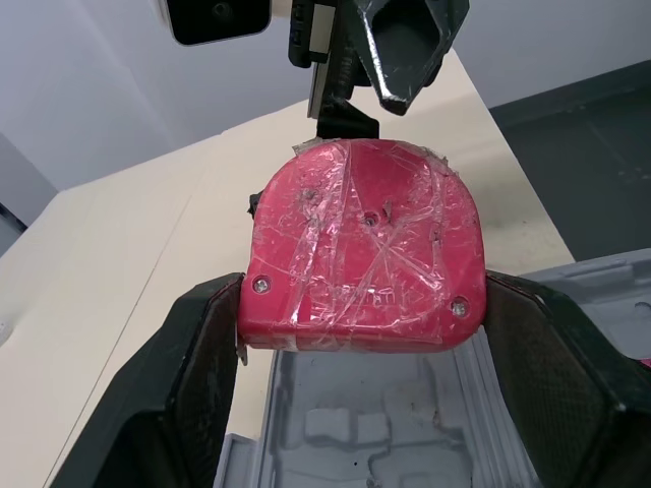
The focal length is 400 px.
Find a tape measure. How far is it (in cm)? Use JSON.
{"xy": [360, 254], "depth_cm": 9.5}
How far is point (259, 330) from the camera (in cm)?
9.1
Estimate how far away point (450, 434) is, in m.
0.20
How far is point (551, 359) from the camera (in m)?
0.07
